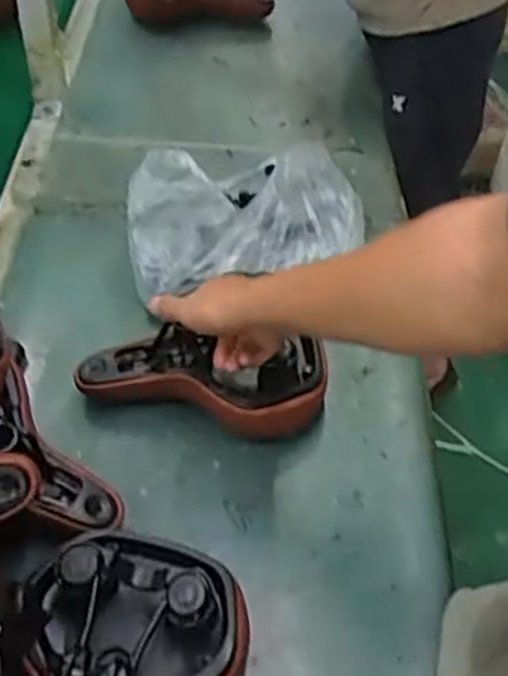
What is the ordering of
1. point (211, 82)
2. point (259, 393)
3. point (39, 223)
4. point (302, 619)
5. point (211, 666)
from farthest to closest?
point (211, 82) → point (39, 223) → point (259, 393) → point (302, 619) → point (211, 666)

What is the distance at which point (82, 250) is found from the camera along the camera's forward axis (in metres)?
1.031

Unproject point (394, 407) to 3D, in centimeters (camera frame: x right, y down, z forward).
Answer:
(15.0, 7.4, 83.8)

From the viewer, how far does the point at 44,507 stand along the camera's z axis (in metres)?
0.727

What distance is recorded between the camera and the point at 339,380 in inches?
34.37

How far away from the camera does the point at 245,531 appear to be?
2.524 feet

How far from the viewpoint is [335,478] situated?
0.805 metres

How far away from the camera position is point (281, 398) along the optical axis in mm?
784

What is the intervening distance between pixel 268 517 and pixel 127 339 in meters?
0.345

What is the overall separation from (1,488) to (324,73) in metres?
0.888

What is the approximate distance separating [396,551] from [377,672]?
0.113 m

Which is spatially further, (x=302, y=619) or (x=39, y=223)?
(x=39, y=223)

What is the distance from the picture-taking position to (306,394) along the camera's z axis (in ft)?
2.606

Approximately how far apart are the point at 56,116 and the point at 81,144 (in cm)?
8.0

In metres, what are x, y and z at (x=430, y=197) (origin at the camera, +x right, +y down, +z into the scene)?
(0.294, -0.234, 1.288)

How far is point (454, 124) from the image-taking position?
1192 mm

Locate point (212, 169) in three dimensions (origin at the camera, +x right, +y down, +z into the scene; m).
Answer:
(-0.059, -0.244, 1.134)

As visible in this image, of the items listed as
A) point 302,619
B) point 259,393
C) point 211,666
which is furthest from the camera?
point 259,393

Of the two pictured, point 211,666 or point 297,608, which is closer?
point 211,666

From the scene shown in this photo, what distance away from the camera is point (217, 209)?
0.967 m

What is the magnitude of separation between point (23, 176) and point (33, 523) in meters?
0.508

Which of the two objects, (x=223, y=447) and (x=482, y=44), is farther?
(x=482, y=44)

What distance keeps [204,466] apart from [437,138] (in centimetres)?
68.3
